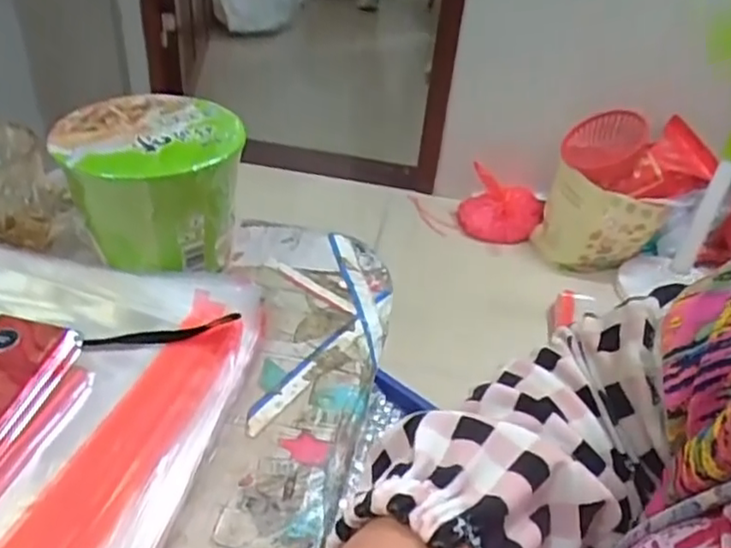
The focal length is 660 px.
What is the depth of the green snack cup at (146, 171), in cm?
49.7
